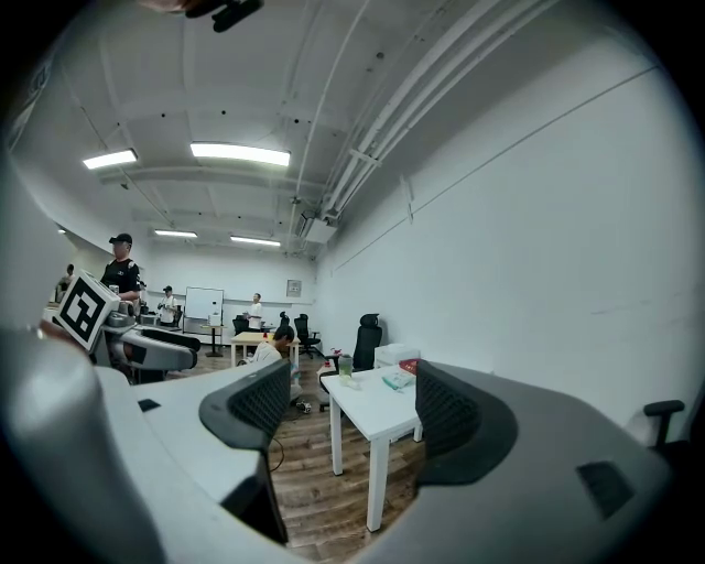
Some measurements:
[INFO] which farther the table at <369, 414> or the point at <378, 203>: point at <378, 203>
[INFO] the point at <252, 337> distance from lens (meters): 2.44
[INFO] the point at <472, 335> observed depth (meters): 0.98
